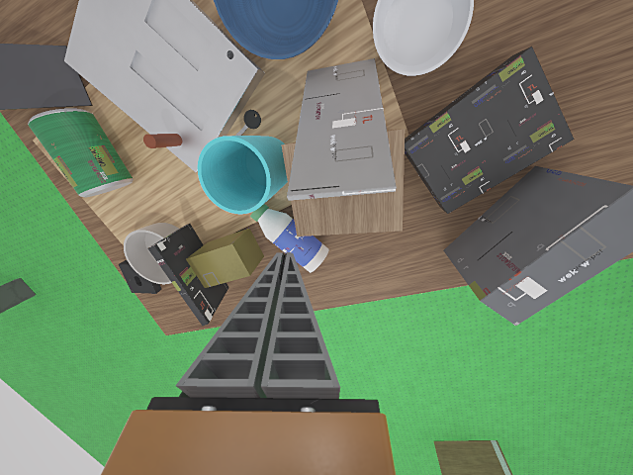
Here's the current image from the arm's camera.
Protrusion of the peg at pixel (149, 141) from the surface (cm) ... 5.0
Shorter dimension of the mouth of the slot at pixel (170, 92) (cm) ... 2.4
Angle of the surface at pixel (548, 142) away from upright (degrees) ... 90
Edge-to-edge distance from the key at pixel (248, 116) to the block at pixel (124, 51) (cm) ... 0.7
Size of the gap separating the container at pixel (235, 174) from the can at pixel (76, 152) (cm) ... 18.6
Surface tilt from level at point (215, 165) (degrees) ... 89
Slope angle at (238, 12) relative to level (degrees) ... 49
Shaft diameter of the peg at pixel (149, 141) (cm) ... 1.7
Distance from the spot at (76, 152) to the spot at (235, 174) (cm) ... 22.3
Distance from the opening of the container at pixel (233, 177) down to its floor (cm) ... 11.2
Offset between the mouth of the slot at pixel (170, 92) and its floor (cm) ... 0.4
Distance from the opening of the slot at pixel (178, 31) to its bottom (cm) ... 0.4
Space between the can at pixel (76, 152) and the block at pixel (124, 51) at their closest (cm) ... 3.8
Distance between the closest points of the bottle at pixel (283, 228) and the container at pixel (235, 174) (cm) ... 1.5
